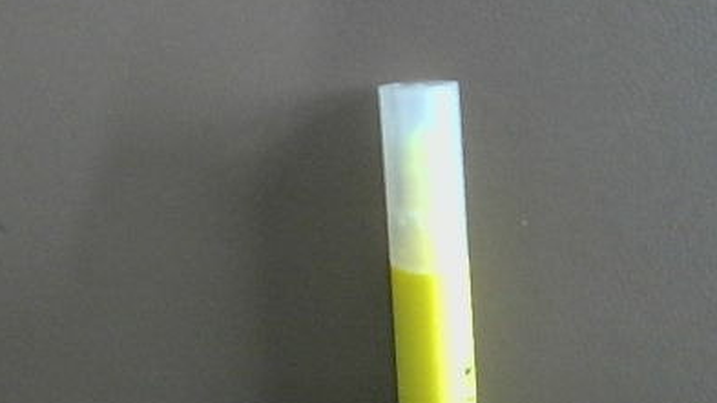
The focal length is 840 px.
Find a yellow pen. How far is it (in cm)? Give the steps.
Position in the image: (420, 112)
Endpoints: (393, 303), (470, 298)
Apparent size = sqrt((470 - 393)^2 + (303 - 298)^2) = 77 px
True size: about 1.5 cm
Distance from the camera = focal length * true size / apparent size = 840 * 1.5 / 77 = 16.4 cm
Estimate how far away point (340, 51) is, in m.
0.171
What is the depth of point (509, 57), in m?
0.171
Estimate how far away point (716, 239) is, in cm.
17.3
